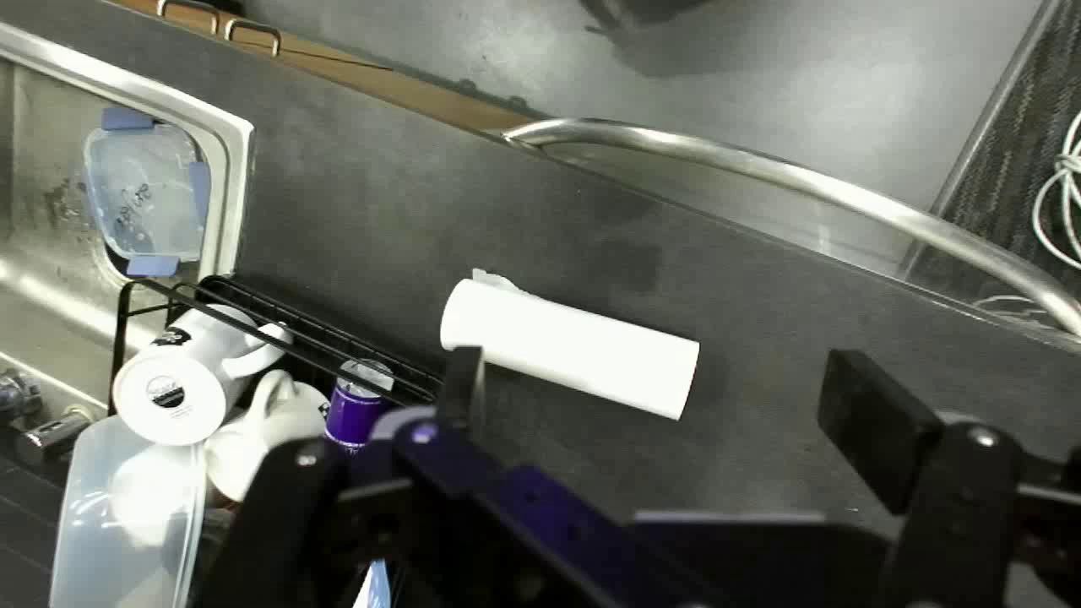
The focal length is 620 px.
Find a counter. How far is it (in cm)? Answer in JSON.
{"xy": [355, 194], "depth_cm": 58.7}
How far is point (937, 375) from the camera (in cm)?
48.4
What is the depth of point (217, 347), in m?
0.531
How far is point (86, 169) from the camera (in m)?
0.791
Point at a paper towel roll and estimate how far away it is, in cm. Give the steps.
Position in the image: (574, 345)
Edges: (444, 310), (691, 382)
Apparent size = sqrt((691 - 444)^2 + (382 - 310)^2) = 257 px
Actual size: about 20.7 cm
Distance from the camera = focal length * actual size / apparent size = 620 * 20.7 / 257 = 49.9 cm
